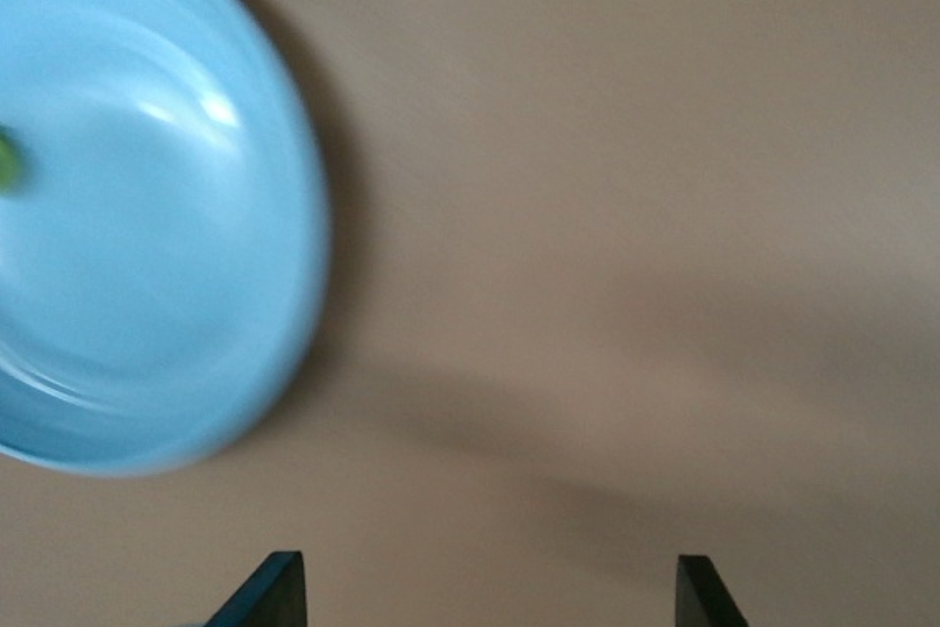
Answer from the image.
### Sideways adjustment for the blue plate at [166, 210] in centimetres?
Left 12.2 centimetres

### By how much should the gripper move forward to bring its tips level with the blue plate in centimetres?
7.5 centimetres

### According to the camera on the gripper, do we move up or down to point at the blue plate?
Up

